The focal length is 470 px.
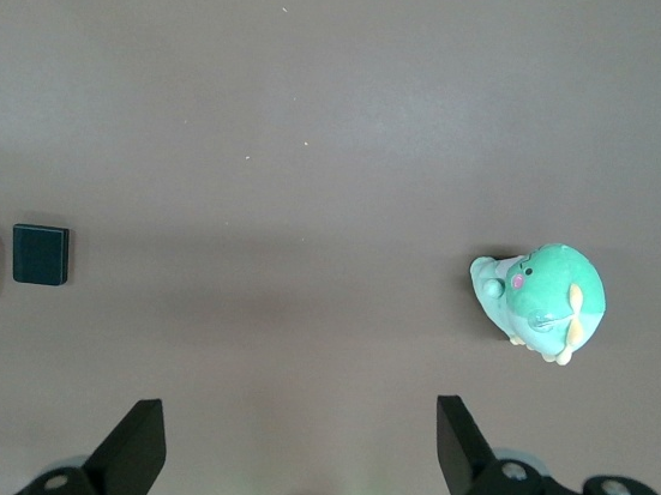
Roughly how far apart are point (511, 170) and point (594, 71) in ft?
0.556

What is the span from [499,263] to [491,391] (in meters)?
0.212

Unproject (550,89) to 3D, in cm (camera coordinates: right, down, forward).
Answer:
(29.7, -21.5, 62.0)

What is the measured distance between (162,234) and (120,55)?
25.0cm

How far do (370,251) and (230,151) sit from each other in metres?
0.240

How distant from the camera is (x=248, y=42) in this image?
0.616m

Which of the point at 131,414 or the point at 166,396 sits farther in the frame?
the point at 166,396

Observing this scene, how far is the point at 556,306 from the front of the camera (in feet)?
1.606

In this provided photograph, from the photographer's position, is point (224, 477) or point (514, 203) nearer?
point (514, 203)

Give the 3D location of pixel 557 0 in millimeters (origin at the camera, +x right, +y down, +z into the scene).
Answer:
(299, -326, 599)

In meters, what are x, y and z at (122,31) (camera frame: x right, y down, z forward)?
(-0.281, -0.292, 0.617)

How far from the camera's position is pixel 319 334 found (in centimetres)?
68.5

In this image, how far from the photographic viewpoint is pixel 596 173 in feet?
2.092

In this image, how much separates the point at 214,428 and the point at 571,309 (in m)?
0.532

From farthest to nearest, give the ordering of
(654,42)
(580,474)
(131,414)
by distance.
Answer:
(580,474), (654,42), (131,414)

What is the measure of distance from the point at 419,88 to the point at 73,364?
648 mm

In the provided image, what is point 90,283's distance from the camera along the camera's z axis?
679 mm

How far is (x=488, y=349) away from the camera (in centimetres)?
68.5

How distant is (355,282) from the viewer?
0.671 m

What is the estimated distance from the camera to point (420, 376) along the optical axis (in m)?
0.694

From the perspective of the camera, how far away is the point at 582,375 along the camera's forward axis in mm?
689

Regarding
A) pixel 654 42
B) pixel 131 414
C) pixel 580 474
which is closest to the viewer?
pixel 131 414

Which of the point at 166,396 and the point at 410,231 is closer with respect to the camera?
the point at 410,231
